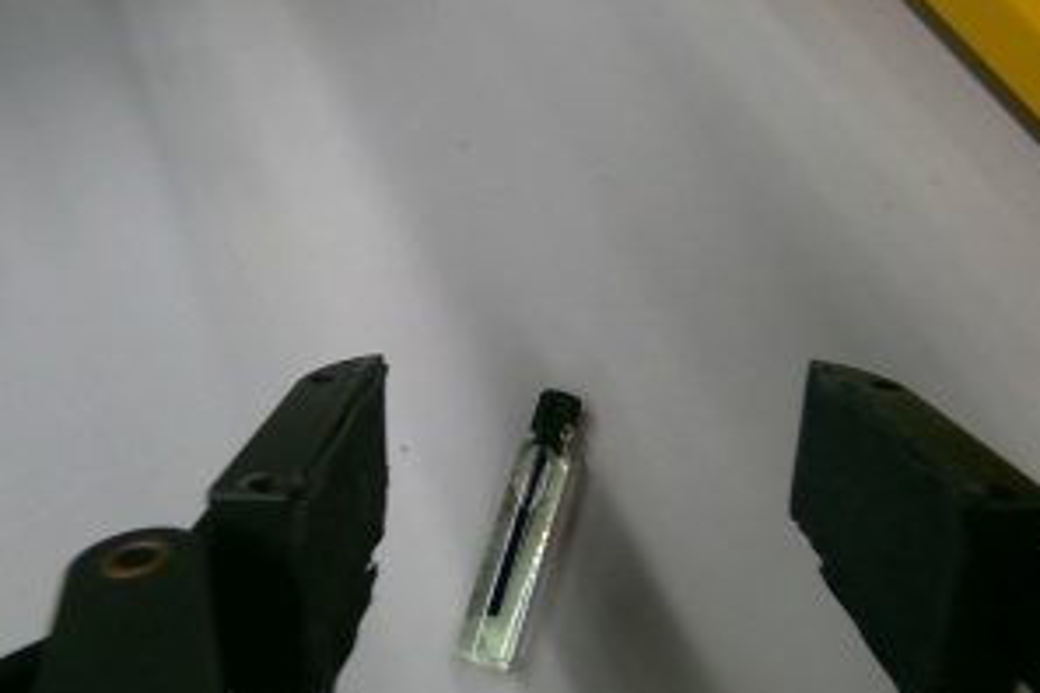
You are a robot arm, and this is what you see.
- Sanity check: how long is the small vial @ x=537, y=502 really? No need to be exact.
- 50 millimetres
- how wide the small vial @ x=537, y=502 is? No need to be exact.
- 11 millimetres
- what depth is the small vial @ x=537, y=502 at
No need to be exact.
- 141 millimetres
